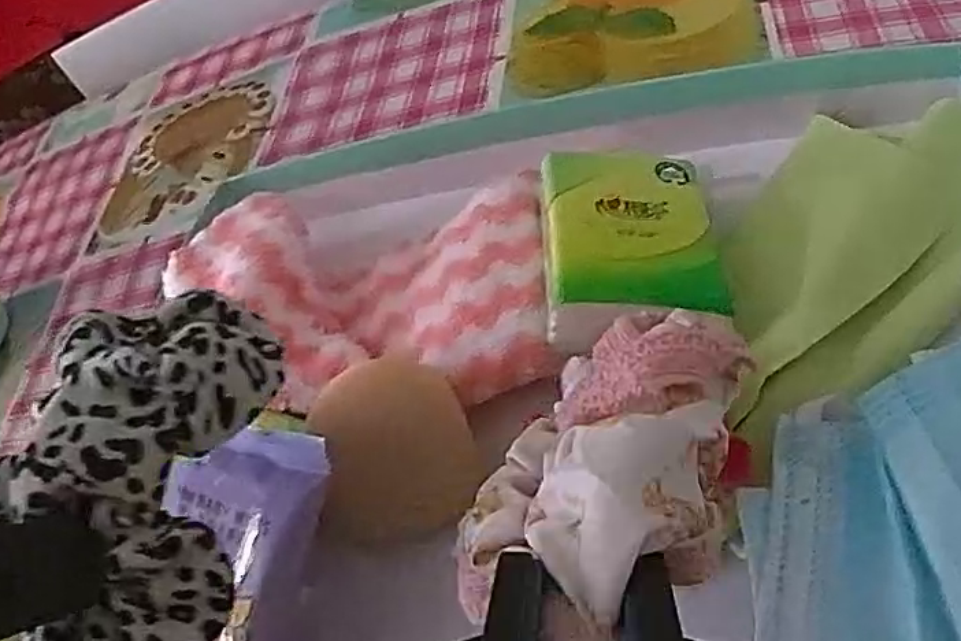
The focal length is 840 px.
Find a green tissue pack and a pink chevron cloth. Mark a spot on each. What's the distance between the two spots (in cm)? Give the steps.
Green tissue pack: at (630, 247), depth ≈ 22.1 cm
Pink chevron cloth: at (405, 292), depth ≈ 25.5 cm
Difference across the image ≈ 6.7 cm
Depth difference = 25.5 − 22.1 = 3.4 cm
Distance = √(difference across the image² + depth difference²) = √(6.7² + 3.4²) = 7.5 cm
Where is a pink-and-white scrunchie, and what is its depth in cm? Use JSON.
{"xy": [623, 458], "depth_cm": 12.1}
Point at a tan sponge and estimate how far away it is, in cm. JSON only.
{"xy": [399, 451], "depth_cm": 21.4}
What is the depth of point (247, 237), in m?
0.26
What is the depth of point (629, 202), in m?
0.23
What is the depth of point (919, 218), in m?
0.23
